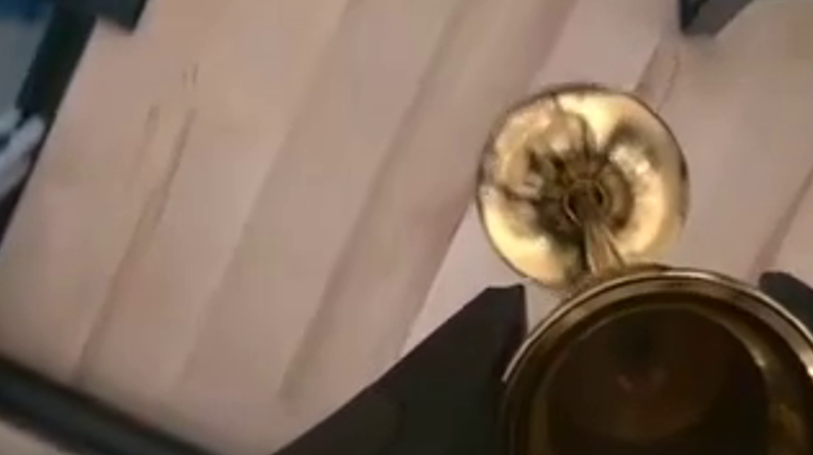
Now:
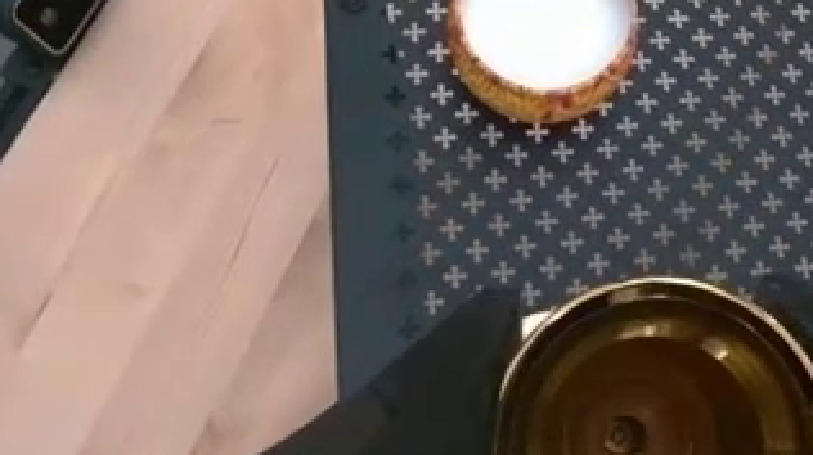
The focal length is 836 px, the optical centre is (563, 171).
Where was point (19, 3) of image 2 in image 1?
out of view
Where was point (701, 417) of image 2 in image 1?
moved
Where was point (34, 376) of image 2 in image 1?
out of view
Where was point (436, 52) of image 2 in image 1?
out of view
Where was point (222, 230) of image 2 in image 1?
out of view
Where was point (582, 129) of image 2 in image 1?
out of view
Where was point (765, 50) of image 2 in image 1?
out of view
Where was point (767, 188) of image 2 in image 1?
out of view
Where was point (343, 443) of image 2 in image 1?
on the gripper
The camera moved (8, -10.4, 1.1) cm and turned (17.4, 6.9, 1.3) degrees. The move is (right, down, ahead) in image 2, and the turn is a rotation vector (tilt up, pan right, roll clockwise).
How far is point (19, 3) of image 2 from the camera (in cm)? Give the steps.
In image 1: out of view, so can't triangulate
Estimated depth ~ 37.2 cm
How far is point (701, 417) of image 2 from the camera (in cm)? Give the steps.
In image 1: it moved, so can't triangulate
Estimated depth ~ 8.9 cm
